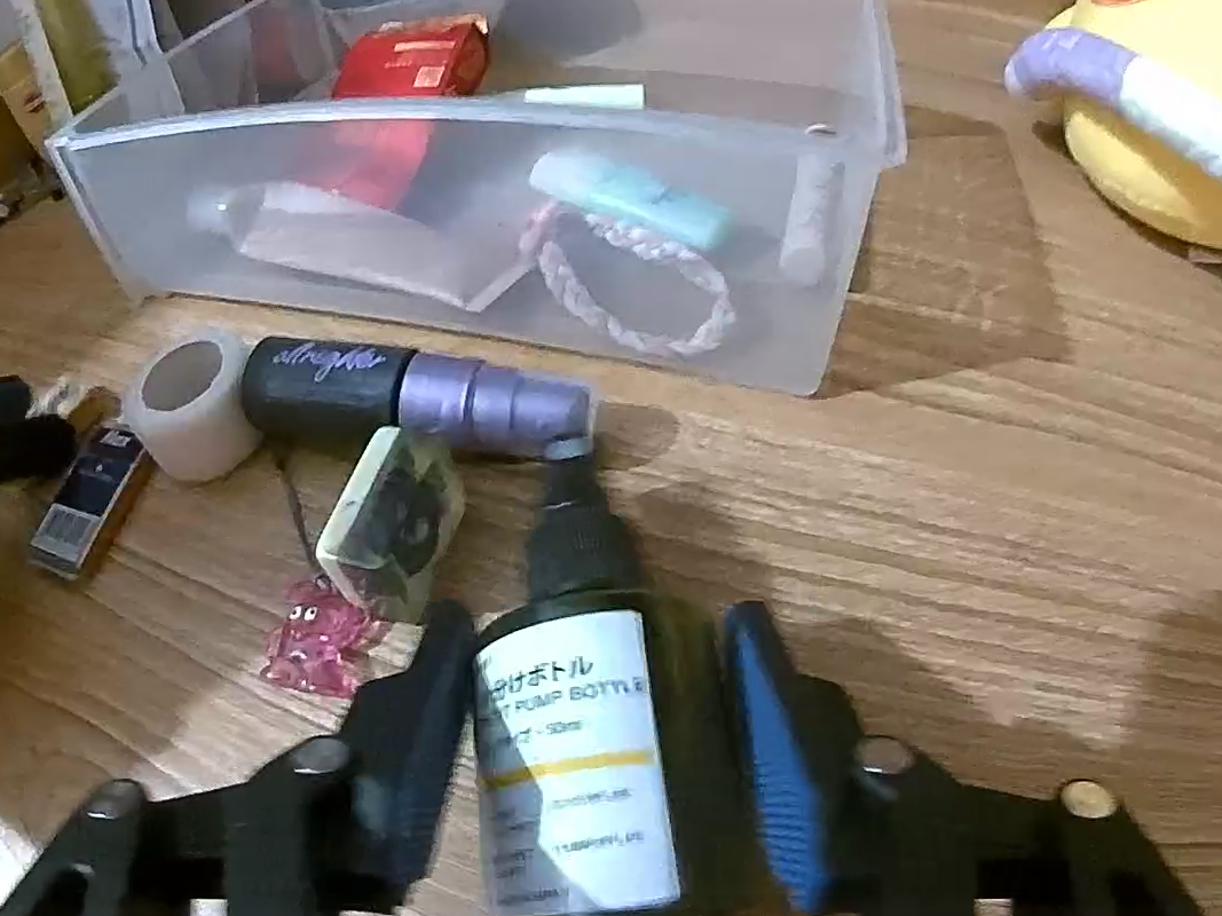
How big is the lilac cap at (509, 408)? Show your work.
Actual size ≈ 4.4 cm
Edge pixels: (400, 394), (592, 419)
Size in pixels = sqrt((592 - 400)^2 + (419 - 394)^2) = 194 px
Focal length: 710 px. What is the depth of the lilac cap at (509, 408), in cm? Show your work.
Depth = focal length * actual size / size in pixels = 710 * 4.4 / 194 = 16.1 cm
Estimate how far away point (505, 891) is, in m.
0.080
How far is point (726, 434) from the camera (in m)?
0.172
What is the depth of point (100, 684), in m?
0.137
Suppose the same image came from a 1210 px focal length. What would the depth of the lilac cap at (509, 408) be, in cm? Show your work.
Depth = focal length * actual size / size in pixels = 1210 * 4.4 / 194 = 27.4 cm
